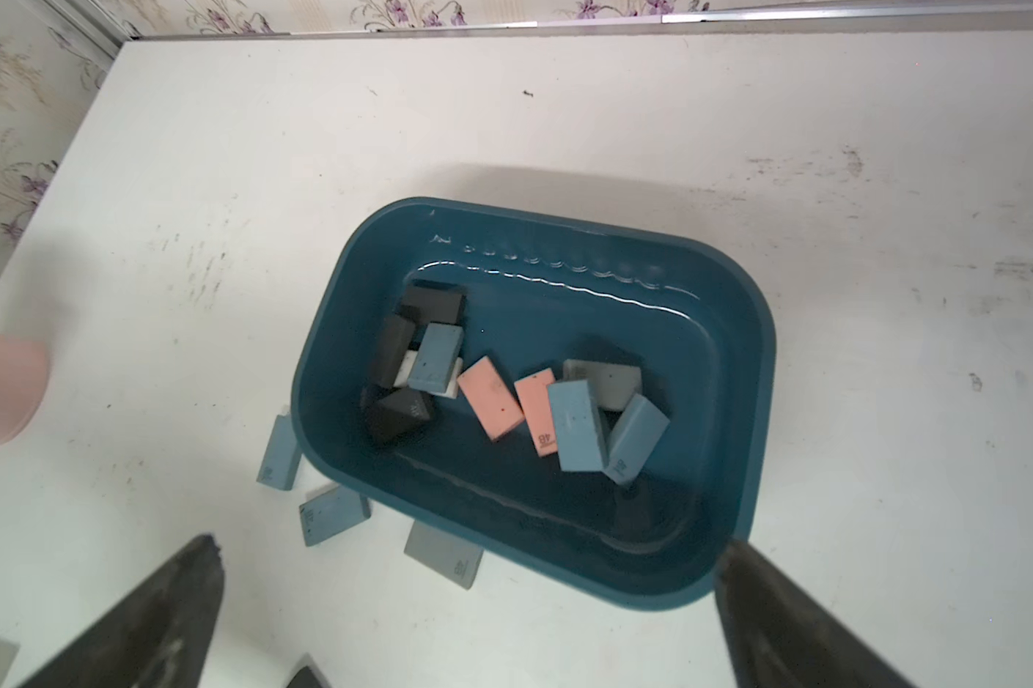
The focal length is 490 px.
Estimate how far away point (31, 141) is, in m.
0.598
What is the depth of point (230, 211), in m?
0.457
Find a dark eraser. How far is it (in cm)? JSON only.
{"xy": [397, 330], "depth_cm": 33.1}
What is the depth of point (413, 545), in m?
0.299
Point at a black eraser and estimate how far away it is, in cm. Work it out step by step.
Position in the image: (436, 305)
Edge pixels: (399, 302), (462, 310)
Apparent span = sqrt((462 - 399)^2 + (310 - 302)^2) = 64 px
True span ≈ 4.6 cm
Depth = focal length * true span / apparent span = 490 * 4.6 / 64 = 35.2 cm
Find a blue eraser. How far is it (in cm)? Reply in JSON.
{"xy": [578, 421], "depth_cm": 26.4}
